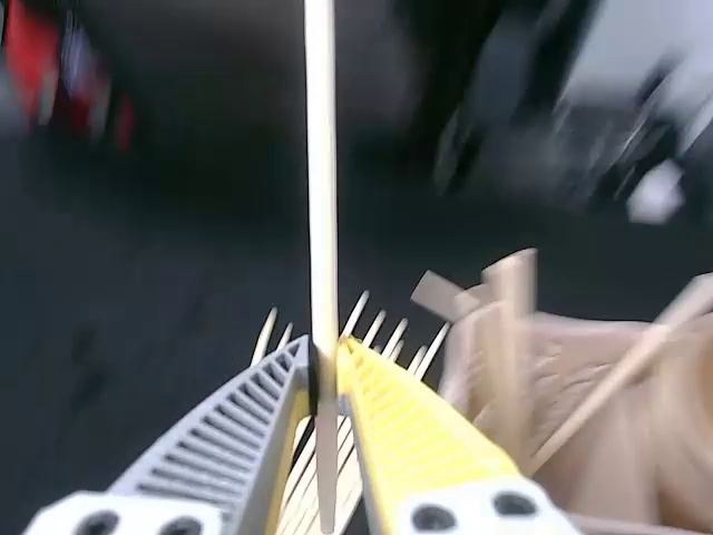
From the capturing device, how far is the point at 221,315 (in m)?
0.378

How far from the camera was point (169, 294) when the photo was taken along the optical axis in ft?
1.274

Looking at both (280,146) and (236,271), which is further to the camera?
(280,146)

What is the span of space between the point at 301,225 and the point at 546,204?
8.55 inches

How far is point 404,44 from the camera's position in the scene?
0.471m

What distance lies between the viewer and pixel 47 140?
0.484 m

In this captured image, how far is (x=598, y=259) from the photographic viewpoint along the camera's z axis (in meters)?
0.417

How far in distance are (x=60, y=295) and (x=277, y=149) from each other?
0.225 metres

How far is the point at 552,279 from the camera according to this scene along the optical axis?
0.404 meters

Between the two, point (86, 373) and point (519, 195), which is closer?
point (86, 373)

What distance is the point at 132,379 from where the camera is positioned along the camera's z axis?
0.348 meters

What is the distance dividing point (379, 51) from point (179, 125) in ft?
0.679

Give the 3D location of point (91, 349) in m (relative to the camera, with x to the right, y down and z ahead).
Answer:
(-0.179, 0.063, 0.360)

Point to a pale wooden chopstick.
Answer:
[321, 167]

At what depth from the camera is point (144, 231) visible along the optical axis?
1.390 feet

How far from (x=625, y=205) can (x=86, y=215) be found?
1.538 feet

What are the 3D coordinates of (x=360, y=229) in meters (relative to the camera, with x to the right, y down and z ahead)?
(0.013, -0.027, 0.430)

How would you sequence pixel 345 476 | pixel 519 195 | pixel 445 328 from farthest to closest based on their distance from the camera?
pixel 519 195 > pixel 445 328 > pixel 345 476
